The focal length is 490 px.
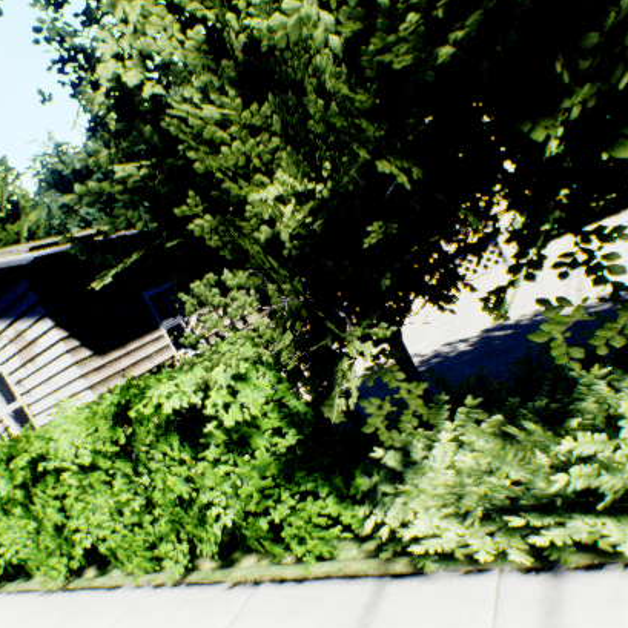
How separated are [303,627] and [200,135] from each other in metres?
3.61

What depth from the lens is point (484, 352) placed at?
26.8 ft

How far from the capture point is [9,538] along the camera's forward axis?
6.55 m

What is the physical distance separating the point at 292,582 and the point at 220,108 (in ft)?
12.7

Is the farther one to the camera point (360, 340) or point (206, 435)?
point (206, 435)

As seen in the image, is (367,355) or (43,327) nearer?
(367,355)

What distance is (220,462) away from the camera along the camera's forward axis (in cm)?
454

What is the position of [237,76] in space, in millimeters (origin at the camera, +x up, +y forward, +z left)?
(1669, 3591, 567)

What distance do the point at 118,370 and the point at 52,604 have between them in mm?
3743

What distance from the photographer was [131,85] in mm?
2937

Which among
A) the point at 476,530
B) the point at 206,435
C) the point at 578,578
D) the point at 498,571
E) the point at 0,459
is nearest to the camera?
the point at 578,578

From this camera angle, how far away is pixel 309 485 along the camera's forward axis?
13.6 feet

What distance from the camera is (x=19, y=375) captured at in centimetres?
856

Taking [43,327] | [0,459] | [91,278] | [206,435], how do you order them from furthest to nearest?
[91,278] > [43,327] > [0,459] > [206,435]

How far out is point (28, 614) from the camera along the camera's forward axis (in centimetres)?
600

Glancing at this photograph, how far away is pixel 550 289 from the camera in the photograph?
995 centimetres

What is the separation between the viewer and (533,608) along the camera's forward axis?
2917 millimetres

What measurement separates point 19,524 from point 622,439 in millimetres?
7351

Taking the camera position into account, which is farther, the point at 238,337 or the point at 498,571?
the point at 498,571

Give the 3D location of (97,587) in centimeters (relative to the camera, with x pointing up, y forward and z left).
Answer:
(-357, 587, 283)

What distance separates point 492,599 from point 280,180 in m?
2.89

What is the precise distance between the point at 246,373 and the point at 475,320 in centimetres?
732

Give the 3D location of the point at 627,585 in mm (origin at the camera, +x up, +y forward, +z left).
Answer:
(-1528, 2827, -1727)
